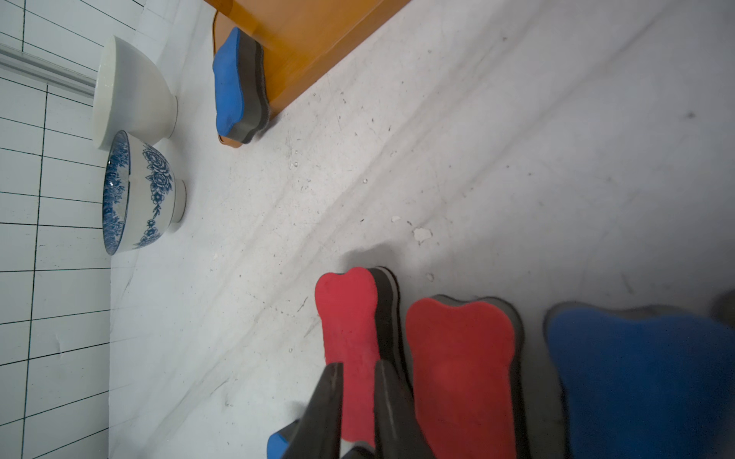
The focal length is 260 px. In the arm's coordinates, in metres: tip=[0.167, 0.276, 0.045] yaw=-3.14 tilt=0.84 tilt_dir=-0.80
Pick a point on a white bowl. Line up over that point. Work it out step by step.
White bowl: at (144, 195)
Spot straight below the gripper: (370, 370)
Error right in the image ≈ -0.241 m
Error up in the image ≈ 0.093 m
Image right, in the arm's axes = (cos(yaw), sin(yaw)) = (cos(-3.14), sin(-3.14)) = (-1.000, -0.002)
Image up, in the arm's axes = (-sin(yaw), cos(yaw)) = (0.002, -1.000)
Move = error right × image right + error up × image up = -0.241 × (-1.000, -0.002) + 0.093 × (0.002, -1.000) = (0.241, -0.093) m
Target = tip + move = (0.167, 0.276) + (0.241, -0.093) = (0.408, 0.183) m
Distance to move = √(0.241² + (-0.093)²) = 0.258 m
Lined up to begin with (within 0.02 m)? 0.258 ≥ 0.02, so no
